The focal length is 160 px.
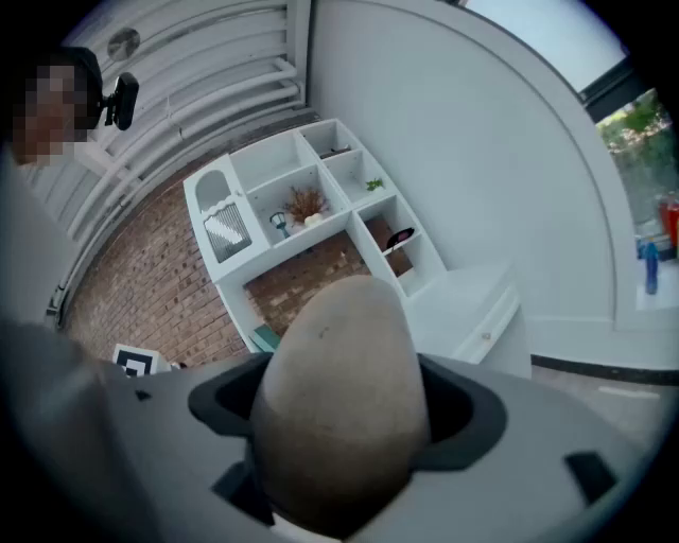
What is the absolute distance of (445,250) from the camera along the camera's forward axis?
753 millimetres

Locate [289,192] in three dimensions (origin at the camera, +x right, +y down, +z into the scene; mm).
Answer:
(-291, -448, 819)

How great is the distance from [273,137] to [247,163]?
0.222 meters

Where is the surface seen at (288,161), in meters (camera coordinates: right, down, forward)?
(-0.363, -0.758, 0.939)

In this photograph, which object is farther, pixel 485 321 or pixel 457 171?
pixel 457 171

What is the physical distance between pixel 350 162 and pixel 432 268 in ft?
2.596

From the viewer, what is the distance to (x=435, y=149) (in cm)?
52.8

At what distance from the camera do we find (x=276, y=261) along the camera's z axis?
0.820m

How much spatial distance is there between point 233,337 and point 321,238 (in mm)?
819

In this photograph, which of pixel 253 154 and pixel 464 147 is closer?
pixel 464 147

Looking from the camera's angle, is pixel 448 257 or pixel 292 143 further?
pixel 292 143

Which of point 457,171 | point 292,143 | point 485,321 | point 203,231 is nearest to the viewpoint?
point 485,321

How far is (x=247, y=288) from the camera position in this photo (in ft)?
2.928

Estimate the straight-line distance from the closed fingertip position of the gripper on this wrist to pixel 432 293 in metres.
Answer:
0.681

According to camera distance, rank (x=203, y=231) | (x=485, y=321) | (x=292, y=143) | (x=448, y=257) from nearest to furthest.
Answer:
(x=485, y=321), (x=203, y=231), (x=448, y=257), (x=292, y=143)

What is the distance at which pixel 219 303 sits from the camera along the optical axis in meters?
0.858

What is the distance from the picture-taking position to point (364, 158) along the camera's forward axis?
82.7 cm

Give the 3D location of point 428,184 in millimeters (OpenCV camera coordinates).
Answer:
(412, -420, 650)

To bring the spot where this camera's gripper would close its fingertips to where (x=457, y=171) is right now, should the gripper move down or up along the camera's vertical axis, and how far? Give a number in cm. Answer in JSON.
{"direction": "up", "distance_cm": 46.9}

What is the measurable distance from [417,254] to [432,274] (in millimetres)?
145

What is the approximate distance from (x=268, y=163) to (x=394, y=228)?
0.914m

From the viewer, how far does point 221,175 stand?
2.128ft

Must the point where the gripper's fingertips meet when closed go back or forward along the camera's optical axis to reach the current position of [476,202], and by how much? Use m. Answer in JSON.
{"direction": "forward", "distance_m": 0.398}

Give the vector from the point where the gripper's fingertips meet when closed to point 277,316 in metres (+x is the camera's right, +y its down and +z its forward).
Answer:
(-0.374, 0.211, 0.797)

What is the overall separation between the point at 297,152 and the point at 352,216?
62.0 cm

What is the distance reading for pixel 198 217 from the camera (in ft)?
1.968

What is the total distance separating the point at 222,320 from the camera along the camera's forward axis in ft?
2.779
